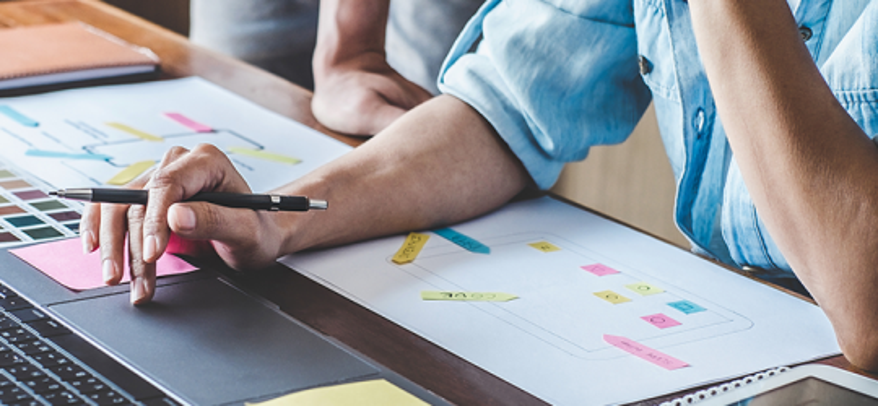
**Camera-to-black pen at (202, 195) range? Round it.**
About 0.64 m.

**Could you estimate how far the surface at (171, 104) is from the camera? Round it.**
About 0.90 m.

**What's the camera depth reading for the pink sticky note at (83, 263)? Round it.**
About 0.65 m.

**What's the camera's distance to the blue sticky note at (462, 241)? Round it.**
About 0.73 m.

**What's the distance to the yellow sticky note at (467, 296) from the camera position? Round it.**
About 0.65 m.

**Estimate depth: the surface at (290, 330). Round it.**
About 0.60 m.

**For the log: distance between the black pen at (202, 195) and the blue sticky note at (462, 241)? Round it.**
About 0.15 m.

